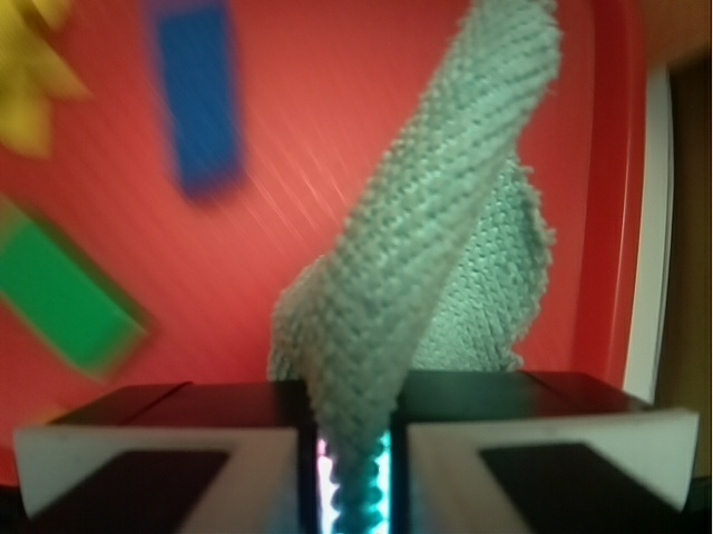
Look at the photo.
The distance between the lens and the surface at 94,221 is 145 millimetres.
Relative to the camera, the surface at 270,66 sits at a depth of 150 millimetres.
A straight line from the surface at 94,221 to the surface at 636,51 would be 244 millimetres long.
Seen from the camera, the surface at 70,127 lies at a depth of 142 millimetres.
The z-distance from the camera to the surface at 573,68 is 157 millimetres.
